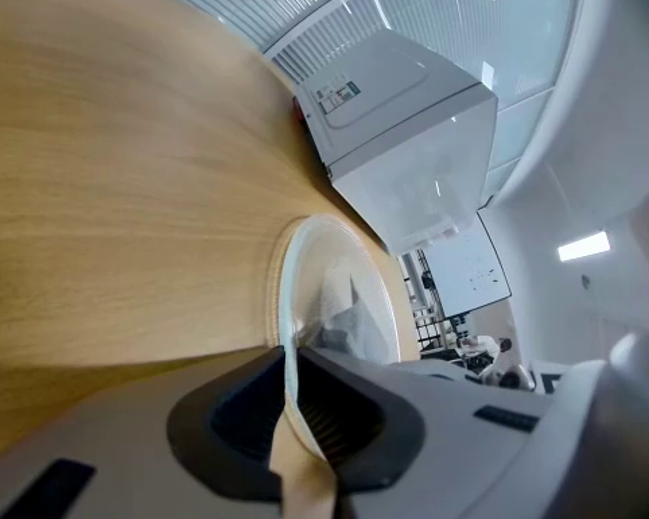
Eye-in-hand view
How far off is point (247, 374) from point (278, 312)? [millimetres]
59

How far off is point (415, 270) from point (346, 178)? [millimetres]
1461

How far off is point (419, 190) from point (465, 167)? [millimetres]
84

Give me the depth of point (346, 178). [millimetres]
260

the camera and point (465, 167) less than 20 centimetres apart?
no

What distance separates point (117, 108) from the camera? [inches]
2.4

